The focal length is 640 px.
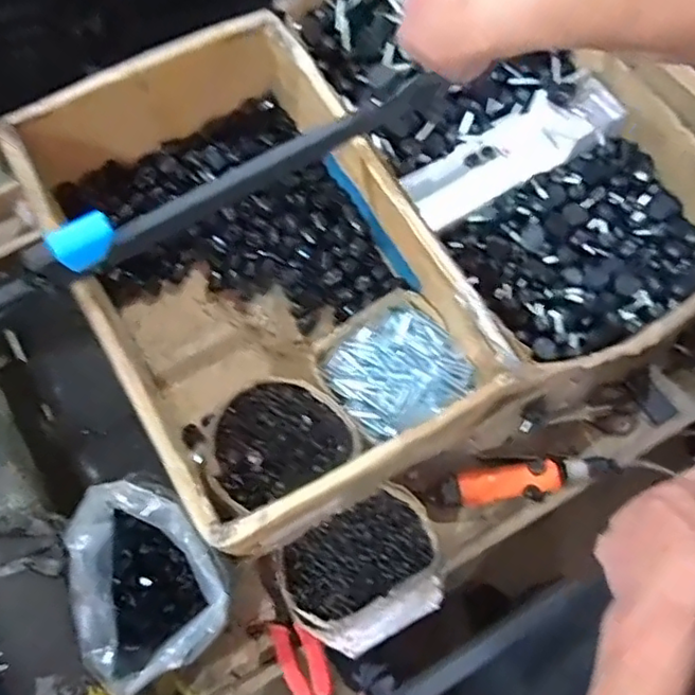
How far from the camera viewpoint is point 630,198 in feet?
2.64

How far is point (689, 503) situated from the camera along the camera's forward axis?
1.452ft

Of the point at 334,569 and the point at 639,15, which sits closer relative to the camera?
the point at 639,15

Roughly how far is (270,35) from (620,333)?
20.73 inches

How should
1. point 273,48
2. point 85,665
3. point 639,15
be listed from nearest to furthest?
point 639,15 < point 85,665 < point 273,48

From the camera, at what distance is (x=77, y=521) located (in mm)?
573

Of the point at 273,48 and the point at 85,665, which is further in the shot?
the point at 273,48

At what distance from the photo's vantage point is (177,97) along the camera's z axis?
796mm

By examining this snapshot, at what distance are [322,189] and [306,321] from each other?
16.8 cm

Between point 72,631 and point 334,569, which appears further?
point 334,569

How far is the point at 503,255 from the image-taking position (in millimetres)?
779

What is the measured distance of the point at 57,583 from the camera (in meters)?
0.56

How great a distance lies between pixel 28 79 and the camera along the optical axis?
1446 mm

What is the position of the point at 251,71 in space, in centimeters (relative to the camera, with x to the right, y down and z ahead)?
(-12.3, -34.0, 81.2)

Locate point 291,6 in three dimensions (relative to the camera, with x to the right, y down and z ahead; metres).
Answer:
(-0.074, -0.425, 0.830)

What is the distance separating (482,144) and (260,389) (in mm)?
423

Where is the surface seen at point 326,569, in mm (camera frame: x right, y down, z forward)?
(-25, 246, 685)

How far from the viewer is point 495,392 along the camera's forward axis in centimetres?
62.5

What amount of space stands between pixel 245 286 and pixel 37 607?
43.4 cm

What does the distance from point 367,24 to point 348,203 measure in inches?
10.52

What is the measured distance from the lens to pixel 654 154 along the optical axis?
81.6 centimetres

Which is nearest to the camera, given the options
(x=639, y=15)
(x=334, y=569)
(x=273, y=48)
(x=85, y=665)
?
(x=639, y=15)

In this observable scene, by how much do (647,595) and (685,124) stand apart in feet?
1.91
